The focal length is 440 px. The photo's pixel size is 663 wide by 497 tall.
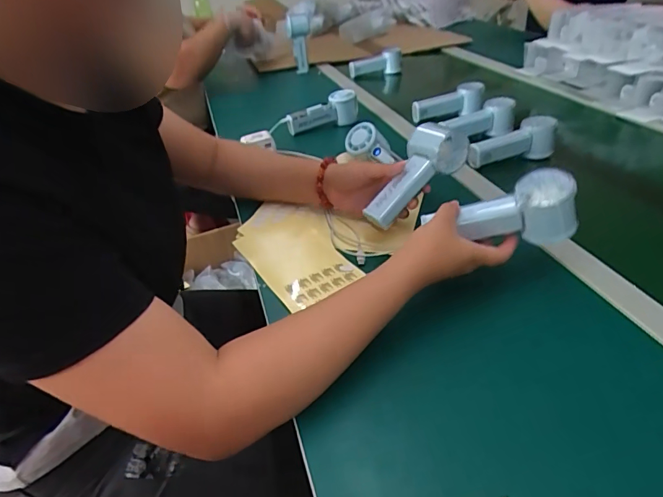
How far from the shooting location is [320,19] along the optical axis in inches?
68.39

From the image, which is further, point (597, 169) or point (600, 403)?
point (597, 169)

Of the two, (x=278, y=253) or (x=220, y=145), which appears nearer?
(x=278, y=253)

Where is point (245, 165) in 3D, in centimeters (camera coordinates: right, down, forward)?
(-13.3, -12.8, 67.8)

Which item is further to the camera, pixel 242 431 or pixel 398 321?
pixel 398 321

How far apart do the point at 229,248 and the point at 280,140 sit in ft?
1.54

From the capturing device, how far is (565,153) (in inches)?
45.83

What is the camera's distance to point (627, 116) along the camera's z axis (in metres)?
0.92

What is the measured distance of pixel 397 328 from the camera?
16.71 inches

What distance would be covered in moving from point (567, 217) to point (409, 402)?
0.24 m

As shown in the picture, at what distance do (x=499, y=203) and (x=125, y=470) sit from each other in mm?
504

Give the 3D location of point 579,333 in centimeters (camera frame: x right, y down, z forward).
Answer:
(23.9, 8.2, 42.8)

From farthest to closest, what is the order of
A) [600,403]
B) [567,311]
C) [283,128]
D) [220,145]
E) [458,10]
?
[458,10] > [283,128] > [220,145] > [567,311] > [600,403]

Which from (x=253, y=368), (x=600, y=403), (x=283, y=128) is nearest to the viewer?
(x=253, y=368)

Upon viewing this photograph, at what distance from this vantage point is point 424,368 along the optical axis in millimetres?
402

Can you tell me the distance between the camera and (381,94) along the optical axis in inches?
51.86

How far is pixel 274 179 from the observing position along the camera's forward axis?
68.1 cm

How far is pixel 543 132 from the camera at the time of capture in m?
0.75

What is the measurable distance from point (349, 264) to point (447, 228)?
15.0 cm

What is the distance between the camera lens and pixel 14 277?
27.9cm

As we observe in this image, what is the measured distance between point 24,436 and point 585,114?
4.135 feet

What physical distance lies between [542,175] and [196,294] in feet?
1.92

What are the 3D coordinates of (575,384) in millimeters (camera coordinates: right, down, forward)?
(222, 124, 403)
